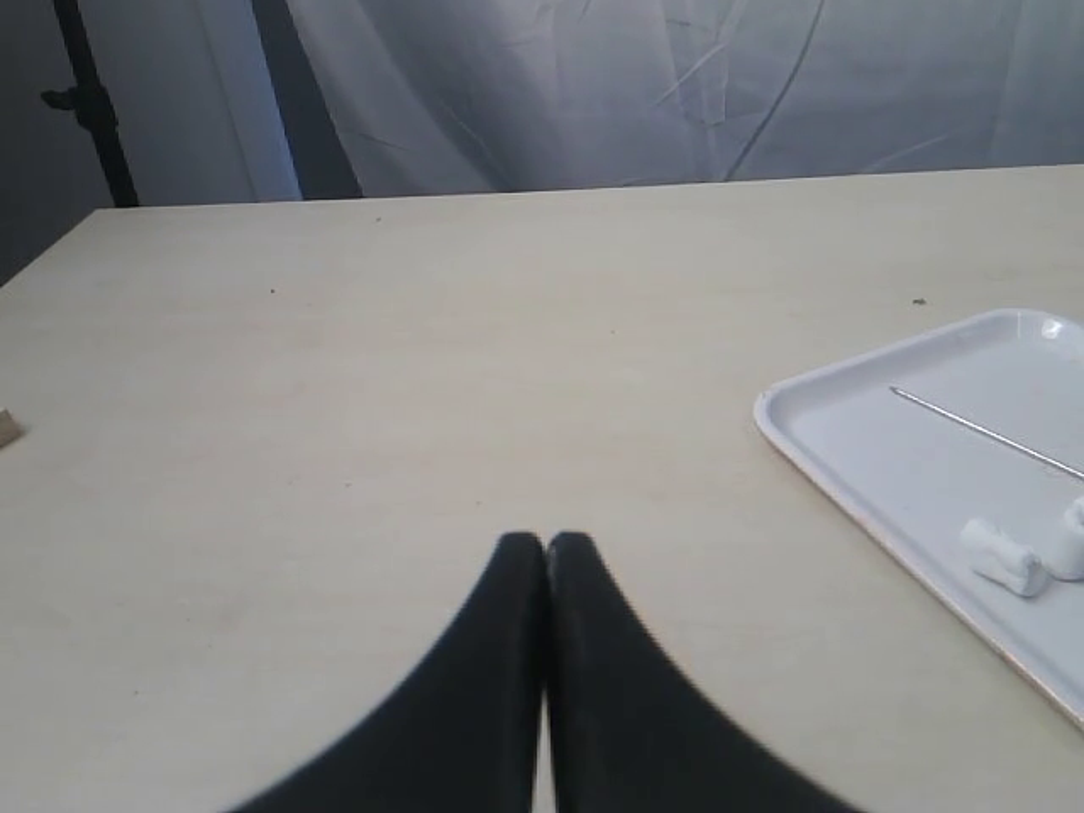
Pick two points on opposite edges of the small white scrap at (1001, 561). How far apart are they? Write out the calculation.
Physical size ≈ 1.8 cm
Endpoints: (990, 579), (1015, 541)
Size in the image = √((1015 − 990)² + (579 − 541)²) = 45 px
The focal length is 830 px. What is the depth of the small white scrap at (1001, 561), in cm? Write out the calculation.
Depth = focal length × physical size ÷ size in the image = 830 × 1.8 ÷ 45 = 33.2 cm
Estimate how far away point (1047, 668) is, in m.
0.285
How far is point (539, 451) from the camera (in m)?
0.401
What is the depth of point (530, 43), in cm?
75.3
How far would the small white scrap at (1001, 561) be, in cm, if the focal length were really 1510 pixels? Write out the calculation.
Depth = focal length × physical size ÷ size in the image = 1510 × 1.8 ÷ 45 = 60.4 cm
